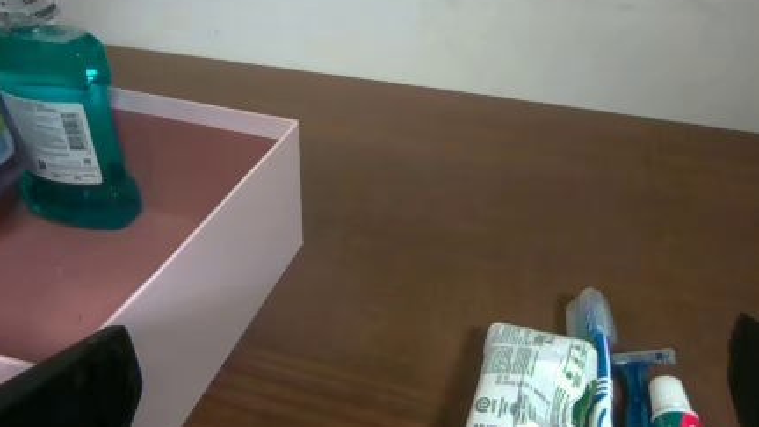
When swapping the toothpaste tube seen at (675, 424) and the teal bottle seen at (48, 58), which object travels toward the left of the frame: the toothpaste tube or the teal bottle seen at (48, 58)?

the toothpaste tube

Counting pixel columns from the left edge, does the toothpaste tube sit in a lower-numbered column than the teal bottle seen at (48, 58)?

no

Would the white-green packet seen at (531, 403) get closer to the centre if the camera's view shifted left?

no

